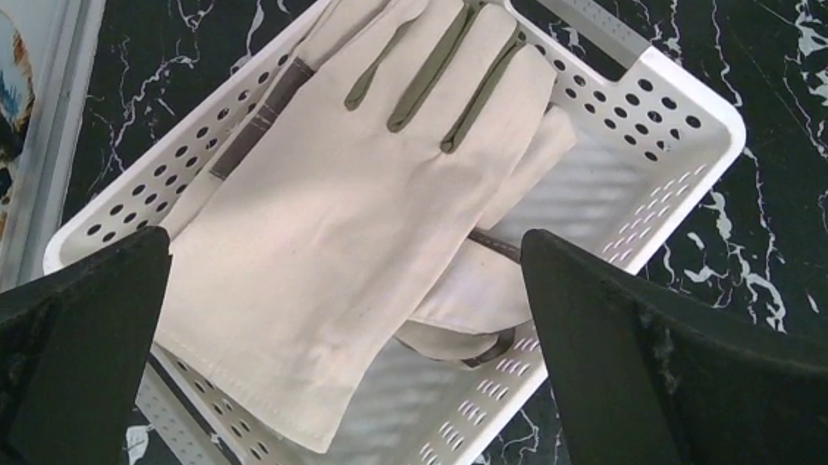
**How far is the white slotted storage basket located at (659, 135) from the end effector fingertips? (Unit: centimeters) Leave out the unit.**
24

